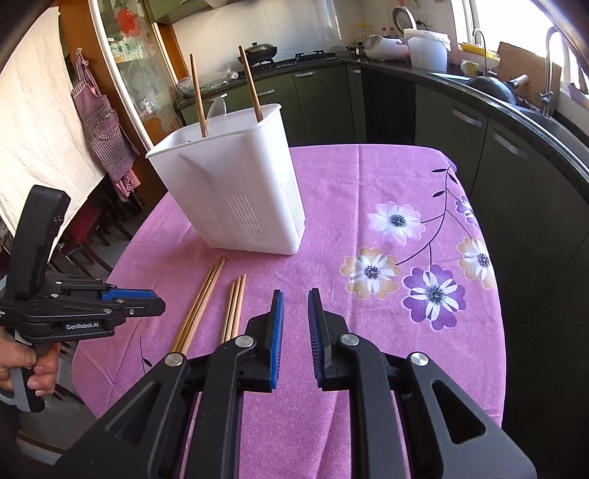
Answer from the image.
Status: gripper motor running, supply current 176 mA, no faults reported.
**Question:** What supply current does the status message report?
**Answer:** 176 mA

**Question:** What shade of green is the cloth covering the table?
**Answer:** The cloth covering the table is not green but pinkish purple.

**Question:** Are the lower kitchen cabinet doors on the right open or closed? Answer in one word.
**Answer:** Closed

**Question:** How far does the spot near 217,111 lie from the point of view of this shot?
**Answer:** 7.9 inches

**Question:** Tell me how far it is between the spot near 217,111 and the chopsticks near 236,306.
**Answer:** 8.3 inches

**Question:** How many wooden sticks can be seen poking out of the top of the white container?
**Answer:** Two sticks

